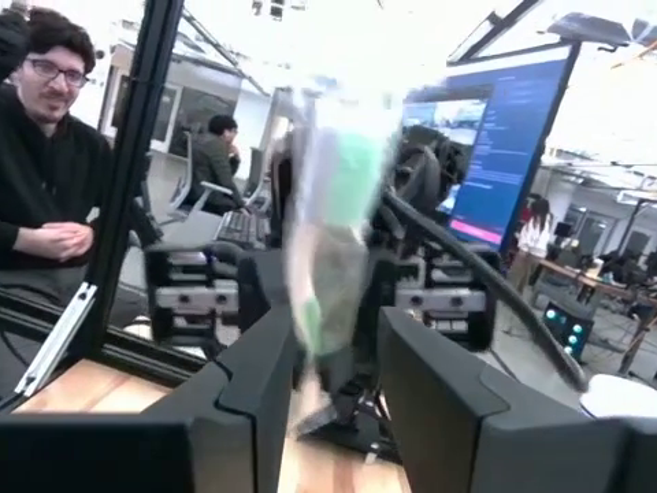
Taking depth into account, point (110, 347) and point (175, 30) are 43.8 cm apart.
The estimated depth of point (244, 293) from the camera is 21.6 cm.
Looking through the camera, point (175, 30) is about 53.0 cm away.
